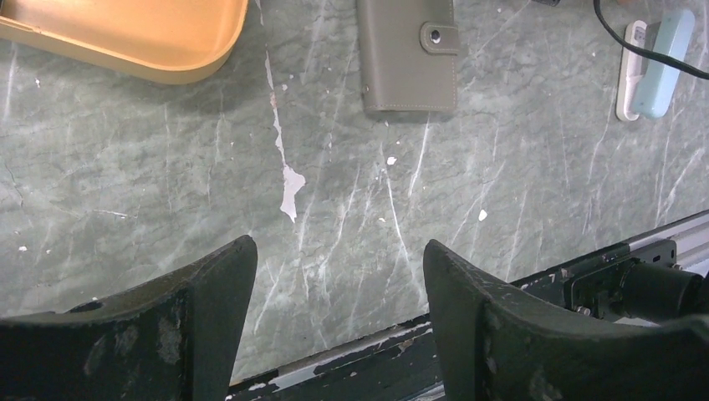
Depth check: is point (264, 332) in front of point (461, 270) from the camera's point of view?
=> no
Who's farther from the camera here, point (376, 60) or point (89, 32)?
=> point (376, 60)
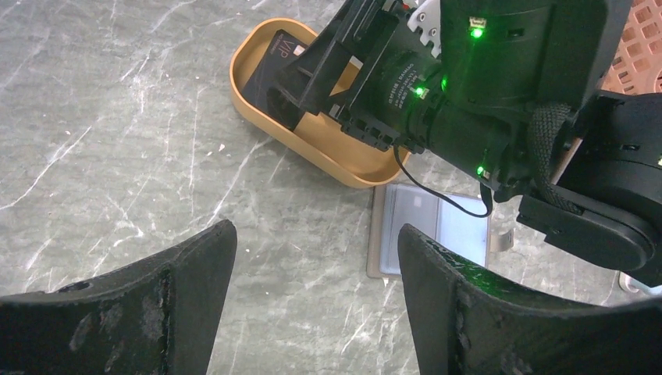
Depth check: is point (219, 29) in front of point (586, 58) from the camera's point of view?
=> no
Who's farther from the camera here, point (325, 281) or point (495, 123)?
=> point (325, 281)
